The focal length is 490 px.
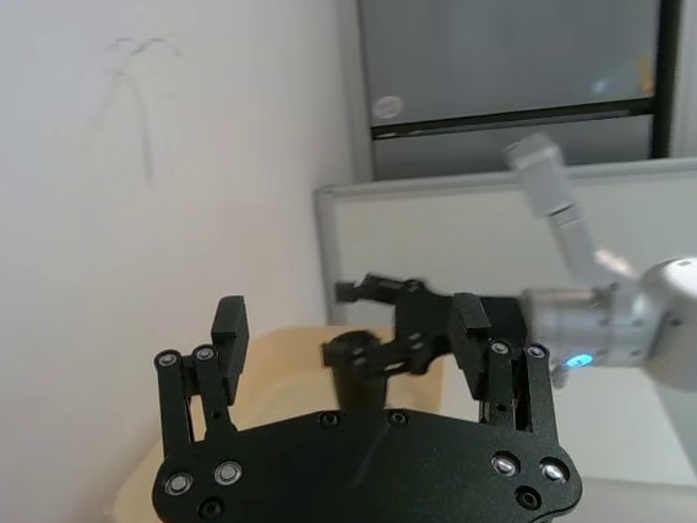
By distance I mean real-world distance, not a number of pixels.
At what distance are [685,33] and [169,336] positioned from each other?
1.016m

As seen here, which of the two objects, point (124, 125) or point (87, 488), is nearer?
point (87, 488)

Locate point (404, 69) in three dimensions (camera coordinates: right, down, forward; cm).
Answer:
(12.3, -41.8, 105.2)

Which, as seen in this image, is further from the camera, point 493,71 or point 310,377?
point 493,71

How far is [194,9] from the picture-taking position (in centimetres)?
56.0

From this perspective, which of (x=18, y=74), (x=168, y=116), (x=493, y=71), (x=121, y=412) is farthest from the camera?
(x=493, y=71)

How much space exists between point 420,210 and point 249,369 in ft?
1.415

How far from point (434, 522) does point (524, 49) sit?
1.080 metres

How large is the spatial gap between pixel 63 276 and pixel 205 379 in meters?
0.316

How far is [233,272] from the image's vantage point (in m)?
0.643

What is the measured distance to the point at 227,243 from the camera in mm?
630

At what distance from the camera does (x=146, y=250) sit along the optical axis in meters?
0.486

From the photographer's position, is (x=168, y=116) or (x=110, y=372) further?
(x=168, y=116)

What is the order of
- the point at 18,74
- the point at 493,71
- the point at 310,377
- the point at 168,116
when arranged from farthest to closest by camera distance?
the point at 493,71 → the point at 310,377 → the point at 168,116 → the point at 18,74

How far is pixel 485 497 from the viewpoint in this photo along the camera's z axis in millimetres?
95

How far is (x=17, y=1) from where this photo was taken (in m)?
0.357

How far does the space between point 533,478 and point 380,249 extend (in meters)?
0.808

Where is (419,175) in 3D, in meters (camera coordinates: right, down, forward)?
(0.163, -0.197, 1.115)

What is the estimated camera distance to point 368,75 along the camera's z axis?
107.3cm

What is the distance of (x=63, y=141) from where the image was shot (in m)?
0.393

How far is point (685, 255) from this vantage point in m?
0.785

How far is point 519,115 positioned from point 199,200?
75.0 cm

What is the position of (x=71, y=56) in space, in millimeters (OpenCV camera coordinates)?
(-232, -172, 401)
